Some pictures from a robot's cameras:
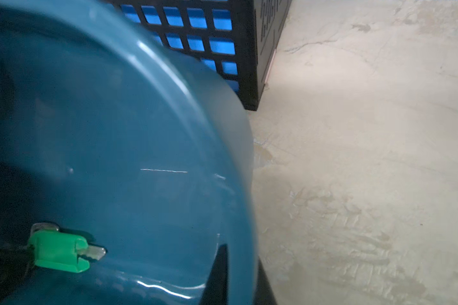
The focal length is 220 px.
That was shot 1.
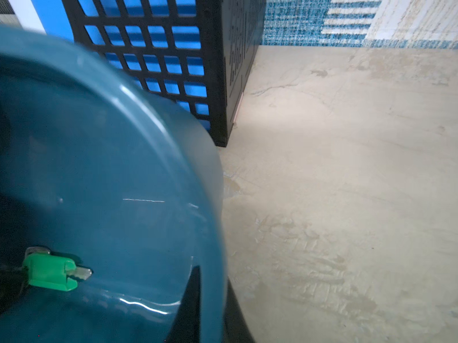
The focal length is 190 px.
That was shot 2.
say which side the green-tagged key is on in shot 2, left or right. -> left
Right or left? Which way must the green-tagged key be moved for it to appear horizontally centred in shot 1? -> right
